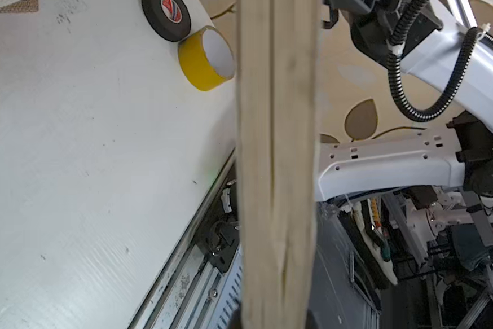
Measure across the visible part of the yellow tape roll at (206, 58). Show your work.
True size ≈ 8.3 cm
Edge pixels: (191, 35), (220, 83)
Size in pixels = √((220 − 191)² + (83 − 35)²) = 56 px
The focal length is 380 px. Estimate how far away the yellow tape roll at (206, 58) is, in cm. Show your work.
Distance from the camera = focal length × true size / size in pixels = 380 × 8.3 / 56 = 56.3 cm
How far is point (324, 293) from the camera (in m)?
0.734
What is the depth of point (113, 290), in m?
0.385
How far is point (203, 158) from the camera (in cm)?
56.9
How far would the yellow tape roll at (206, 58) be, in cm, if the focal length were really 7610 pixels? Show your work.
Distance from the camera = focal length × true size / size in pixels = 7610 × 8.3 / 56 = 1127.9 cm
